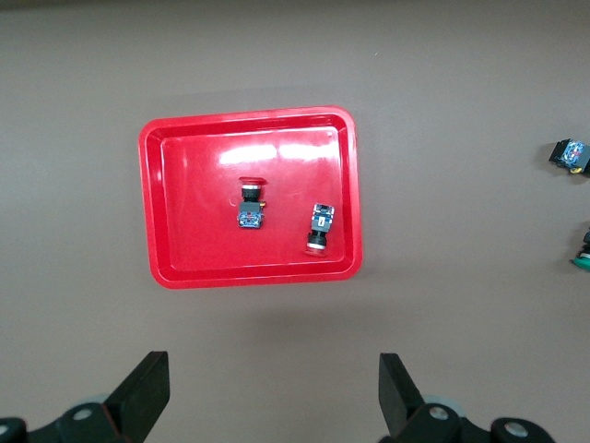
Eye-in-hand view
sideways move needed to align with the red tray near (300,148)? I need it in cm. 1.3 right
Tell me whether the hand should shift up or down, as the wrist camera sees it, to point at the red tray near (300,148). up
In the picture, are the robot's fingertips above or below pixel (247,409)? above
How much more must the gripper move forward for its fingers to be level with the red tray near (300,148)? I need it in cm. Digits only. 41.4
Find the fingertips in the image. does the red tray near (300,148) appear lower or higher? higher
